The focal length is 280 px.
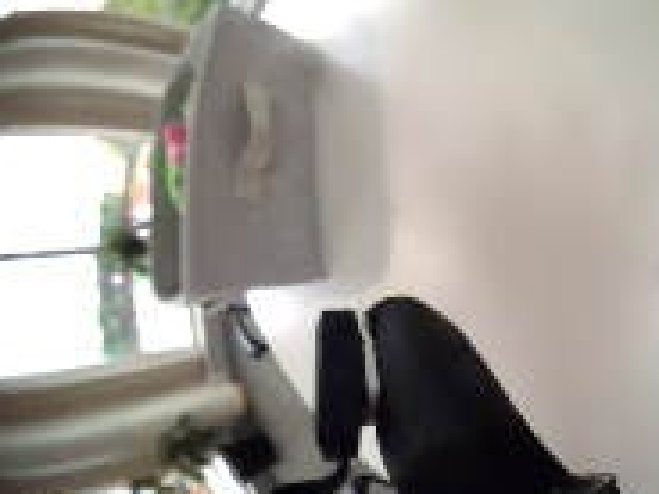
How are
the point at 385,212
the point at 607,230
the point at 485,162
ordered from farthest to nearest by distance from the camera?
the point at 385,212 > the point at 485,162 > the point at 607,230

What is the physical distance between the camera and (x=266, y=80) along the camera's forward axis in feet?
0.909

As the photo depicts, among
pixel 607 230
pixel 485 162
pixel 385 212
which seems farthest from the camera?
pixel 385 212

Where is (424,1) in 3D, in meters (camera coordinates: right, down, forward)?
(0.089, -0.243, 0.203)

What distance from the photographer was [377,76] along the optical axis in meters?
0.247

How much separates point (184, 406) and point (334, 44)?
196.4 centimetres

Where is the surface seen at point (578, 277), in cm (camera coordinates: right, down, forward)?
(15.7, 2.1, 13.5)

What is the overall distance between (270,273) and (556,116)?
272mm

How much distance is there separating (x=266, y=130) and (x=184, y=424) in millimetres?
1902

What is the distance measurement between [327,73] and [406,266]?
0.247 metres

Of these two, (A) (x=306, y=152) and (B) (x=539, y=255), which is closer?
(B) (x=539, y=255)

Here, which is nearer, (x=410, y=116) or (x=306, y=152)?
(x=410, y=116)

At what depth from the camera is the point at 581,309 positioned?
13.3 centimetres

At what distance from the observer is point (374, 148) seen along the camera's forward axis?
0.836 ft

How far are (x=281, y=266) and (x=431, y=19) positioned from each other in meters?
0.283

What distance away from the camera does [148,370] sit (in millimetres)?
1586

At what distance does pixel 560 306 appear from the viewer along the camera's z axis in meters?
0.144

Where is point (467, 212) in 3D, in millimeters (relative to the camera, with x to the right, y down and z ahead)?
(103, -25, 192)

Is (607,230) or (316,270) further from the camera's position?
(316,270)

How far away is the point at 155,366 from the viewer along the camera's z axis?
5.309 ft

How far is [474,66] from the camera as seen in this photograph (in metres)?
0.179

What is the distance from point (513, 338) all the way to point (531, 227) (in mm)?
80

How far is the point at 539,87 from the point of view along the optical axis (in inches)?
5.75
